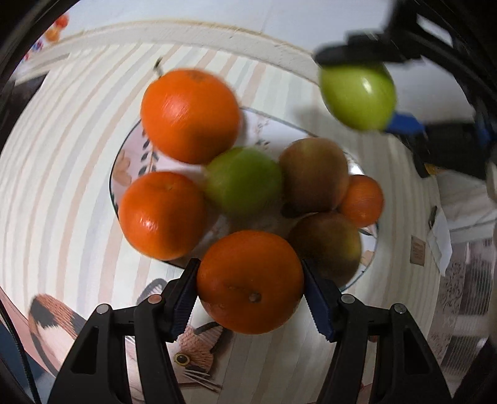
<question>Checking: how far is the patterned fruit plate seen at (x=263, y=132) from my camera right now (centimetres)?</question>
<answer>Relative to the camera, the patterned fruit plate seen at (x=263, y=132) sits at a depth of 18.6 cm.</answer>
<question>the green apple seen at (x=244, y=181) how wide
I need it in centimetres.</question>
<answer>The span of the green apple seen at (x=244, y=181) from edge to edge is 5.3 cm.</answer>
